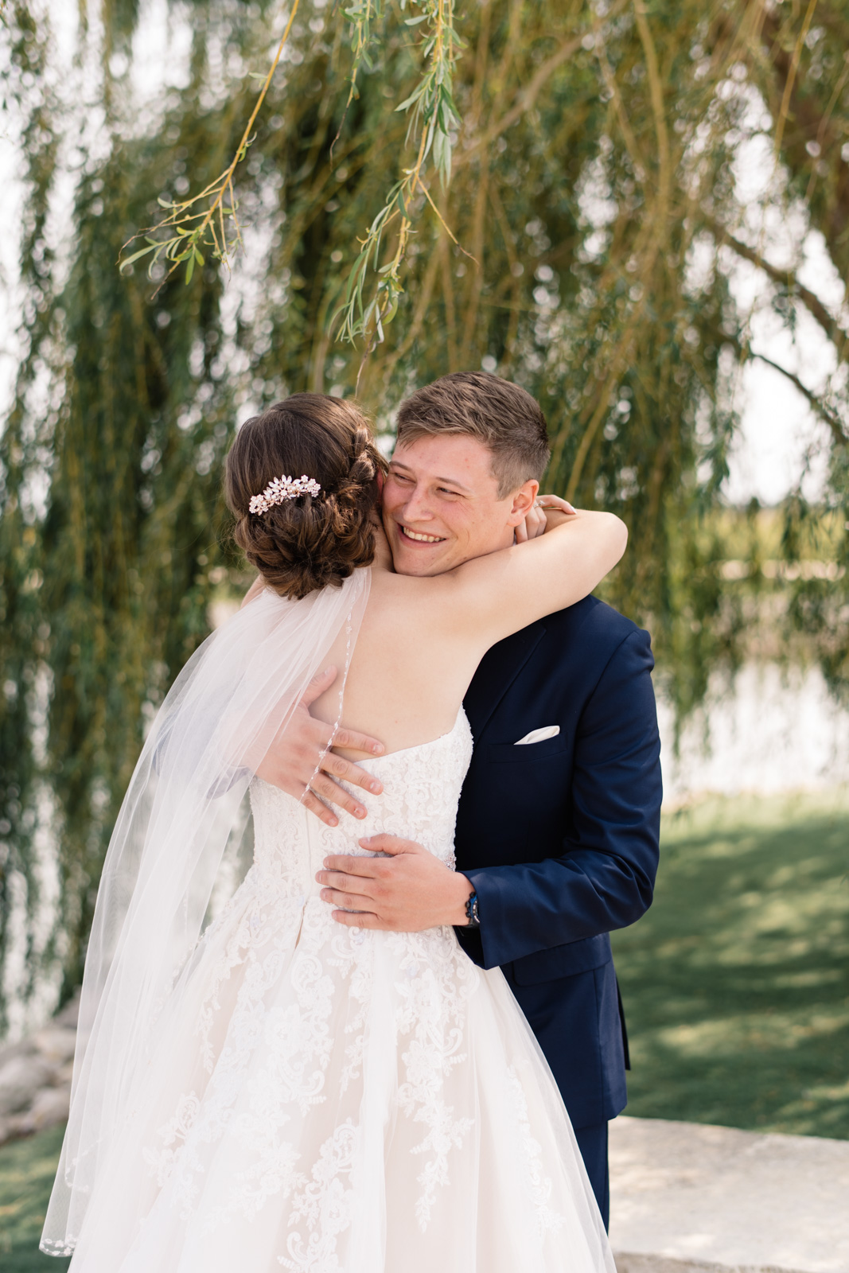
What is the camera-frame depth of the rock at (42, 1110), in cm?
372.1
